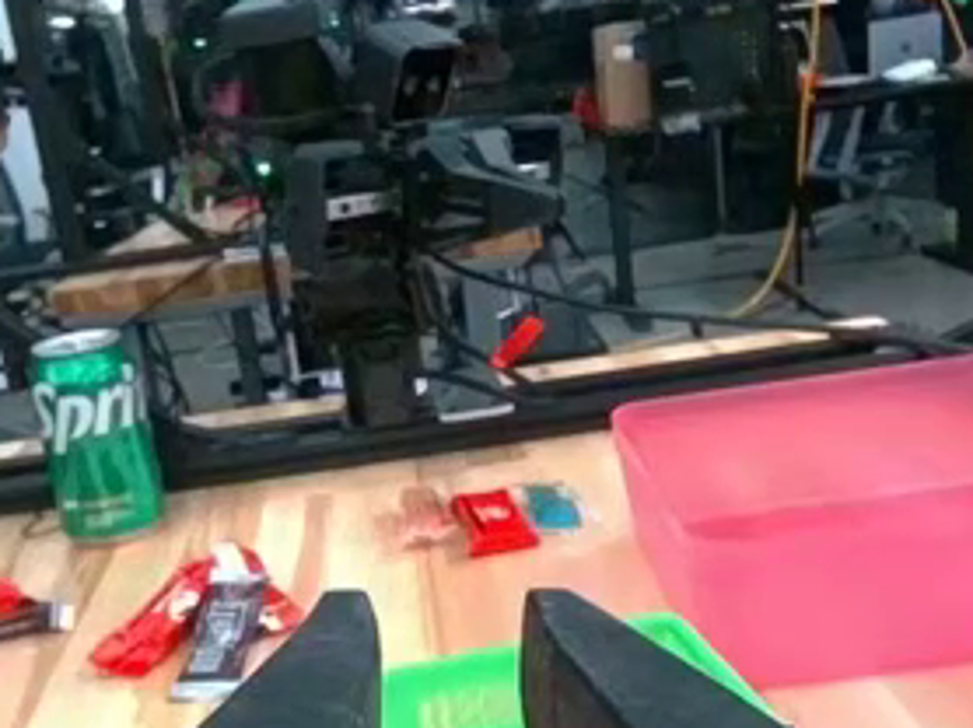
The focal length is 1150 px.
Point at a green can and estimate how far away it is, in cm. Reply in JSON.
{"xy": [89, 400], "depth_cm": 66.4}
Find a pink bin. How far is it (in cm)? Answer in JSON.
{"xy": [838, 488], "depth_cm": 59.6}
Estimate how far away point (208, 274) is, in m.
1.822
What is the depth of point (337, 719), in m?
0.078
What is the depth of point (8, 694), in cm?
53.2
